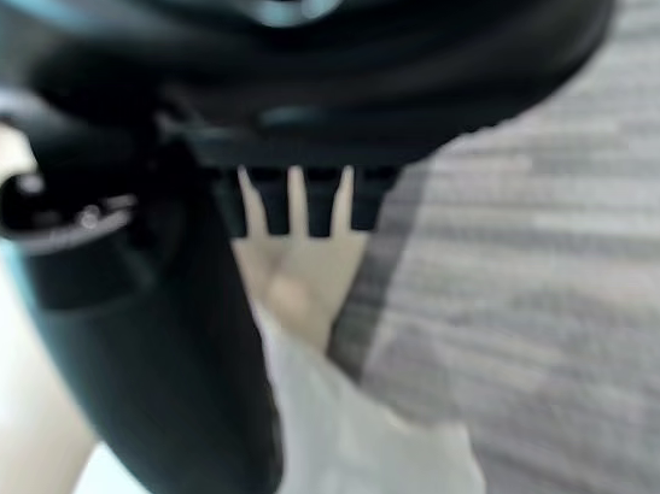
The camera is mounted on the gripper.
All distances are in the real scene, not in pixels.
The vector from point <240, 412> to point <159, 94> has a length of 2.4 inches.
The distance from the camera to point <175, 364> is 2.4 inches.
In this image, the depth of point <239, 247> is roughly 12.5 inches.
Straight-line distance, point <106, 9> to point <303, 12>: 0.9 inches.
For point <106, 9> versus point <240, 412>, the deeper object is point <240, 412>.
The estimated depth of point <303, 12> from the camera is 1.7 inches.
